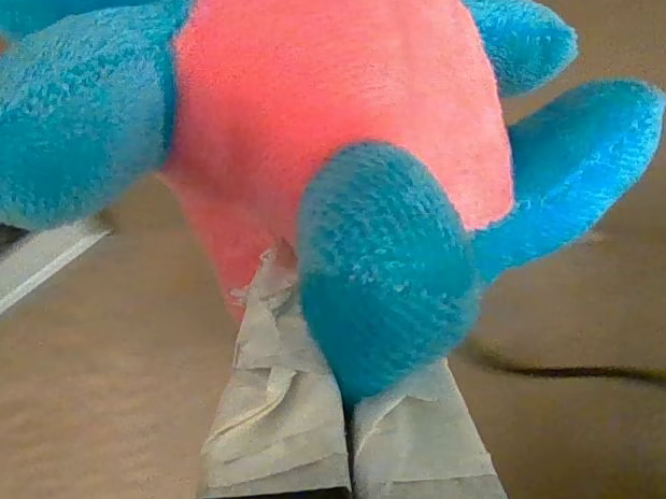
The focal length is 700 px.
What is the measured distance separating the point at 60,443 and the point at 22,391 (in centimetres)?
5.5

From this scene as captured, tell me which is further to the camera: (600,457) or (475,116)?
(600,457)

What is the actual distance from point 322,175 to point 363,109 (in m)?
0.02

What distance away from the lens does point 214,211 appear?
0.14m

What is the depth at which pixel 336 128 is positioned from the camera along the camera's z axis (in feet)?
0.38

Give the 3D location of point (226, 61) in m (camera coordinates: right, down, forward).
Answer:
(-0.019, -0.033, 0.124)

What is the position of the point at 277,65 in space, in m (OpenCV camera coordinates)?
(-0.010, -0.031, 0.121)

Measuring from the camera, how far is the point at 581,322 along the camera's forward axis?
2.039ft

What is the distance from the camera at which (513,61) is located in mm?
158

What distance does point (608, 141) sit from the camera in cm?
14.0

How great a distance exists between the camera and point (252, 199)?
13.0 centimetres

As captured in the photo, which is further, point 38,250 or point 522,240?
point 38,250

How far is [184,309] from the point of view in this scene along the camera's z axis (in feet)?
1.91

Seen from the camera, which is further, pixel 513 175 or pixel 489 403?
pixel 489 403

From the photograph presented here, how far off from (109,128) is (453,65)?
6.1 cm

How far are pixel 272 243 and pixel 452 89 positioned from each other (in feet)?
0.14

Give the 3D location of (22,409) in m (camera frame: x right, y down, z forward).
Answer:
(-0.264, 0.136, 0.566)

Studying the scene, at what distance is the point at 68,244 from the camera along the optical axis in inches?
20.83

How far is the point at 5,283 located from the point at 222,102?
460 millimetres

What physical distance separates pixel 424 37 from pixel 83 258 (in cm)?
50.7

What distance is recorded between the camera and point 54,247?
526mm
